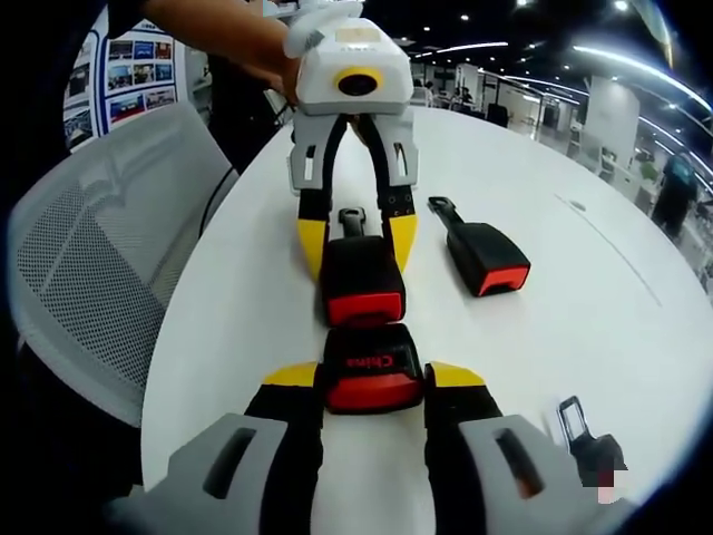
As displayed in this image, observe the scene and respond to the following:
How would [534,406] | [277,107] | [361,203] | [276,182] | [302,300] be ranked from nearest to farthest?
[534,406] → [302,300] → [361,203] → [276,182] → [277,107]

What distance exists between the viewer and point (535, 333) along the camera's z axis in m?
0.143

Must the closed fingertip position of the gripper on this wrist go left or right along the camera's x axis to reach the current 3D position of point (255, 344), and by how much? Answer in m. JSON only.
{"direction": "left", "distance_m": 0.079}

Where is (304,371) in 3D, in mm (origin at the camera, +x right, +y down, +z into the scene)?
(-26, 48, 94)

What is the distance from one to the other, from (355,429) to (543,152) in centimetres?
103.5

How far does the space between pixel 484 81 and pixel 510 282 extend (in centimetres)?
587.4

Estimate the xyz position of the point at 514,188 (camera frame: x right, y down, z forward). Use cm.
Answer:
(27.8, -13.5, 35.5)

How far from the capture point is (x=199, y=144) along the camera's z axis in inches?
11.56

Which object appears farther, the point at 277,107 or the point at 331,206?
the point at 277,107

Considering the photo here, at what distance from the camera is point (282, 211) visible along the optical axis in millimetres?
280

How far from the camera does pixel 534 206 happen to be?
1.006ft

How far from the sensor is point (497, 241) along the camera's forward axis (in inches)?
7.04

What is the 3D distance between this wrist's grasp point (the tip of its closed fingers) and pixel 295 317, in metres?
0.069

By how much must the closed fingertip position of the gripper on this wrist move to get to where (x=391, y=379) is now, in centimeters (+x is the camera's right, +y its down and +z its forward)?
(0.9, -0.7, -2.6)

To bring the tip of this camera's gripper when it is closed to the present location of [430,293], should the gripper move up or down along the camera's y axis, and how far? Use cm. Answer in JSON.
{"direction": "up", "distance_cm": 3.7}

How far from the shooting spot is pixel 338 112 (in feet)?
0.459

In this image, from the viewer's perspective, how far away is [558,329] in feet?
0.467

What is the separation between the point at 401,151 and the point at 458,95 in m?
4.979

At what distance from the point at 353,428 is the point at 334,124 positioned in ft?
0.651

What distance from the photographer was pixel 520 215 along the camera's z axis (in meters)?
0.280

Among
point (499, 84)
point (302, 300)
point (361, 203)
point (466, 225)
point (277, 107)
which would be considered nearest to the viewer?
point (302, 300)

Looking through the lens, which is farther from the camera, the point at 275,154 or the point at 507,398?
the point at 275,154

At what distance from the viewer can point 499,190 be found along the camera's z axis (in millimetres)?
342

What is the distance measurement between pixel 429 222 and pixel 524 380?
190 mm

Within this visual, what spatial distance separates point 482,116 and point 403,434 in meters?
4.532

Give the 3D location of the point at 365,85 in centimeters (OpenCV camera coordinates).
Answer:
(0.2, -10.4, 11.1)
